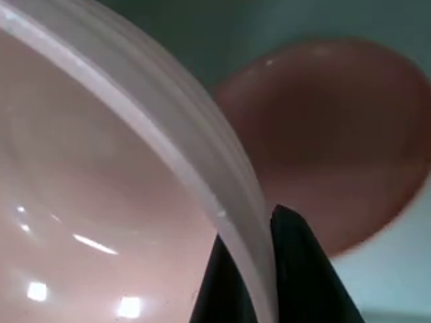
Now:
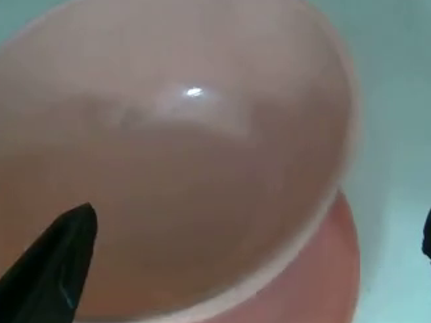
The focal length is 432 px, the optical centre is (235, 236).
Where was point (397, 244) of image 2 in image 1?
out of view
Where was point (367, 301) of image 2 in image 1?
out of view
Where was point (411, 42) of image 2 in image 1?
out of view
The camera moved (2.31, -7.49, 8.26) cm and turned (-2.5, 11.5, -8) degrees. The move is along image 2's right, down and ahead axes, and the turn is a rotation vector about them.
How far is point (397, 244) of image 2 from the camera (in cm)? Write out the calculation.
Same point in image 1: out of view, so can't triangulate
Depth by eye ≈ 16.5 cm
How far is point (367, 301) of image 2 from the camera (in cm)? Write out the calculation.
Same point in image 1: out of view, so can't triangulate
Depth by eye ≈ 16.0 cm
